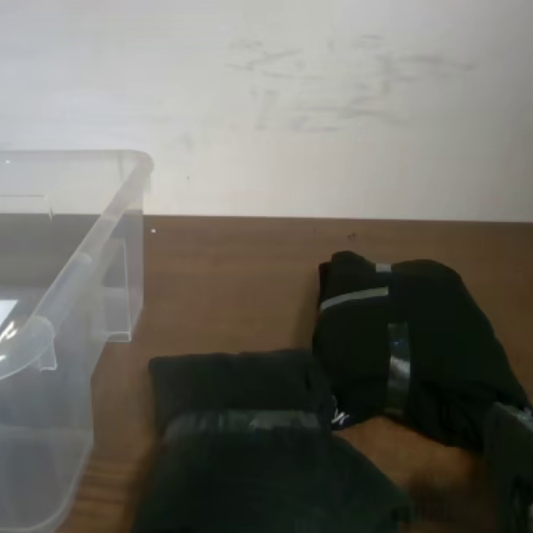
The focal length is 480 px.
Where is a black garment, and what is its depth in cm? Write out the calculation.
Location: (461, 379)
Edge pixels: (314, 341), (507, 361)
Span in pixels = √((507 - 314)² + (361 - 341)²) = 194 px
True span ≈ 12.3 cm
Depth = focal length × true span / span in pixels = 480 × 12.3 / 194 = 30.4 cm
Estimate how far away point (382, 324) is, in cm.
33.0
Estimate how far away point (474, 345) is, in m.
0.315
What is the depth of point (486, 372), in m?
0.295
